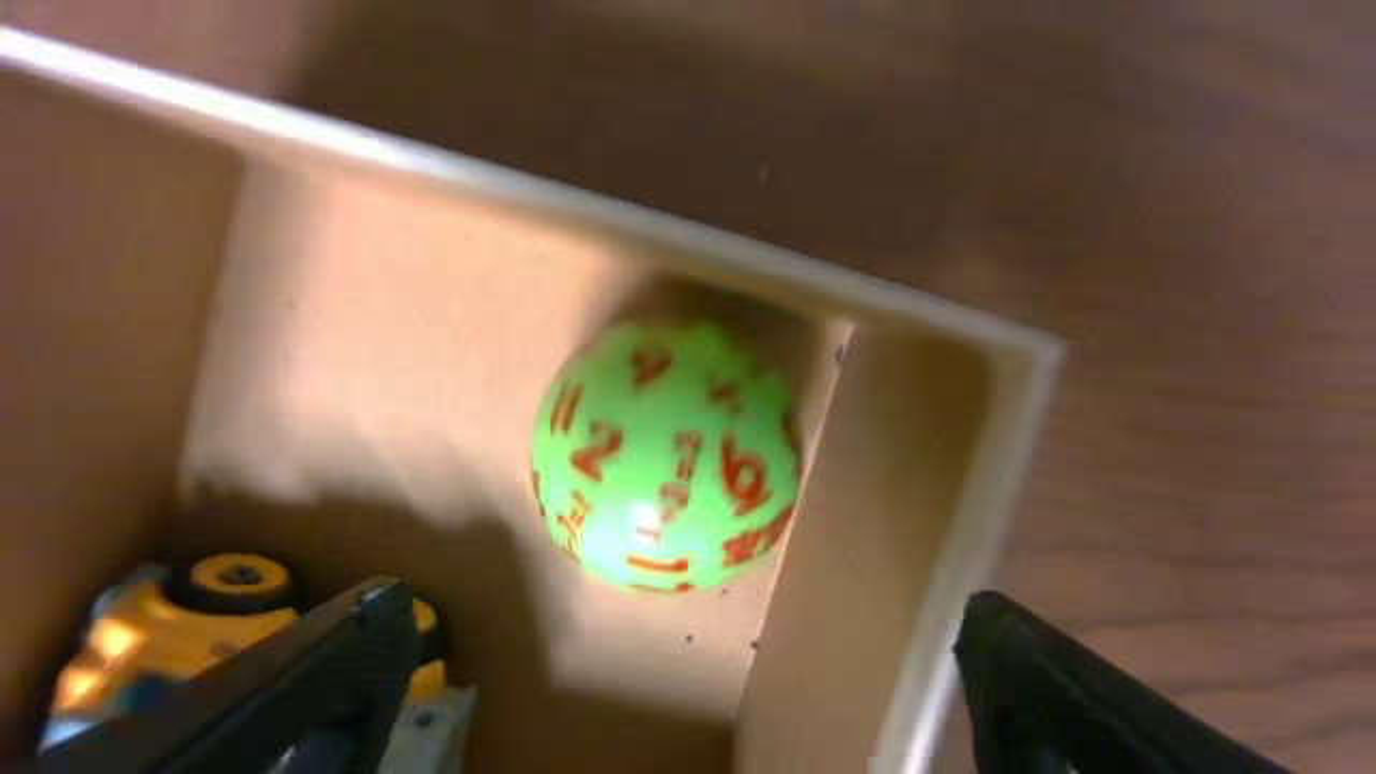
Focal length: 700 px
The real width of the green ball is roughly 61 millimetres.
In this image, the depth of the green ball is roughly 150 millimetres.
The real-world distance between the container seen at <308, 293> and the green ball seen at <667, 463> is approximately 125 millimetres.
